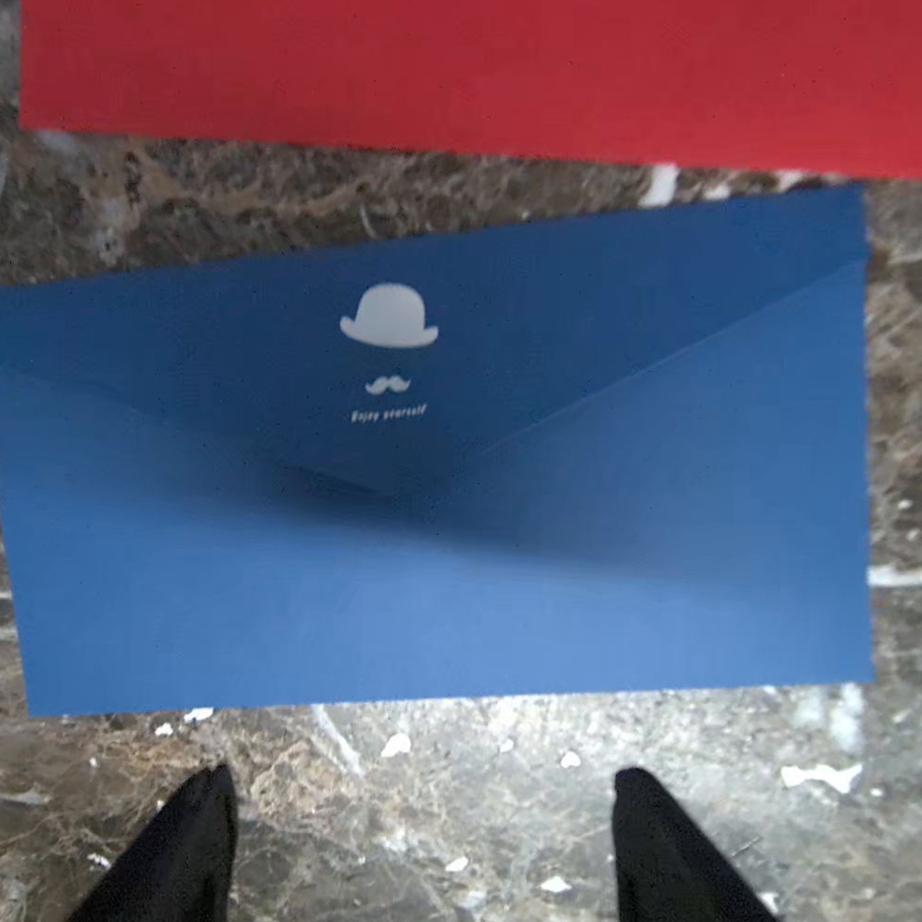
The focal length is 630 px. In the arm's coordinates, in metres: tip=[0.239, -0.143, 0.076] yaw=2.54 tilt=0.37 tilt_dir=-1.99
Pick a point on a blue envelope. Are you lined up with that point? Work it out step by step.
Blue envelope: pixel (430, 557)
Going straight down, the gripper lands at: (425, 622)
Offset right in the image ≈ 0.001 m
Offset up in the image ≈ 0.016 m
Image right, in the arm's axes = (cos(yaw), sin(yaw)) = (cos(2.54), sin(2.54)) = (-0.824, 0.566)
Image up, in the arm's axes = (-sin(yaw), cos(yaw)) = (-0.566, -0.824)
Move = offset right × image right + offset up × image up = 0.001 × (-0.824, 0.566) + 0.016 × (-0.566, -0.824) = (-0.010, -0.013) m
Target = tip + move = (0.239, -0.143) + (-0.010, -0.013) = (0.229, -0.156) m
Length of the move = √((-0.010)² + (-0.013)²) = 0.016 m
Lined up (within 0.02 m)? 0.016 < 0.02, so yes
